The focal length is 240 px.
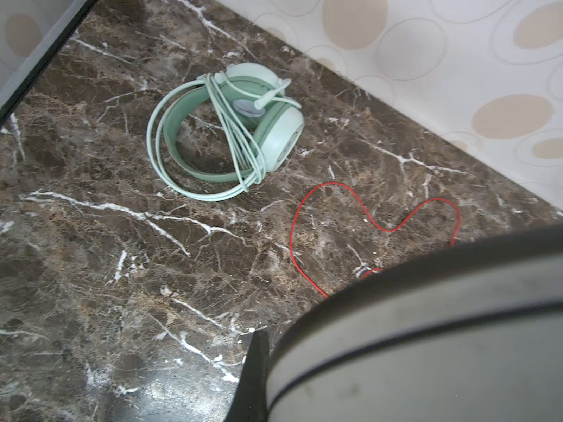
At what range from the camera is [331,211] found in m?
0.427

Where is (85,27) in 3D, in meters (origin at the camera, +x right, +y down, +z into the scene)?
(-0.316, -0.276, 0.369)

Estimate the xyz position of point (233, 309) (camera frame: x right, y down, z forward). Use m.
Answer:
(-0.074, 0.140, 0.357)

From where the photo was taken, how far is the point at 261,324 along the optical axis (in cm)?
36.4

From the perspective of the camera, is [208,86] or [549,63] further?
[549,63]

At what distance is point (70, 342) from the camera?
29.9 cm

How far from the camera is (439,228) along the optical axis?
1.580ft

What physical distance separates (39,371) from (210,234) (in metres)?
0.260

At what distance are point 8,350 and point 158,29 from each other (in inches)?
19.20

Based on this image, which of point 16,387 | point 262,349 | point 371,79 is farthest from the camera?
point 371,79

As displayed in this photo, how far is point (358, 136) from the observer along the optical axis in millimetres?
469

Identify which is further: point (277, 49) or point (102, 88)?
point (277, 49)

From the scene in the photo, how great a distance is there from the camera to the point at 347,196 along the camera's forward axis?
0.441 m

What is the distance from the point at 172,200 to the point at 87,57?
25.3cm

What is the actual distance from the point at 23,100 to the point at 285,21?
0.434 m

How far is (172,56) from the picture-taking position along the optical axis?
39.9 cm

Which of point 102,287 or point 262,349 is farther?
point 102,287

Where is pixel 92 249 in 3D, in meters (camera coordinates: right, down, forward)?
(-0.266, 0.051, 0.322)

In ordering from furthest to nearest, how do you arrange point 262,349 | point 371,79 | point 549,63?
1. point 371,79
2. point 549,63
3. point 262,349

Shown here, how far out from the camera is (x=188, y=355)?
331 millimetres

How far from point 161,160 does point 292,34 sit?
0.331 meters

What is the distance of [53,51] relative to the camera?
0.361m

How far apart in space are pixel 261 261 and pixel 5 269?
13.25 inches
